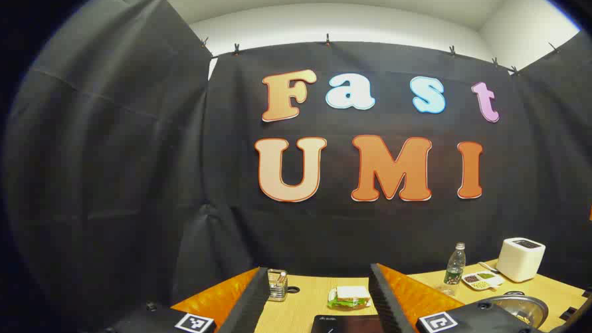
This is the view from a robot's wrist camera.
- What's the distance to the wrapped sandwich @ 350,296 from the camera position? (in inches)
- That's 20.6 inches.
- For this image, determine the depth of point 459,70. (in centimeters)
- Point 459,70 sits about 98.5 centimeters away.
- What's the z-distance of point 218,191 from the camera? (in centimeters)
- 105.8 centimeters or so.
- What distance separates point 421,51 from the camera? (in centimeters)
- I'd estimate 107.5 centimeters.
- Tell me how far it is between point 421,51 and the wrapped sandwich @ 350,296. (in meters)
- About 1.628 meters, straight-line.
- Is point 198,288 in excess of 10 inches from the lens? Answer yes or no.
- yes
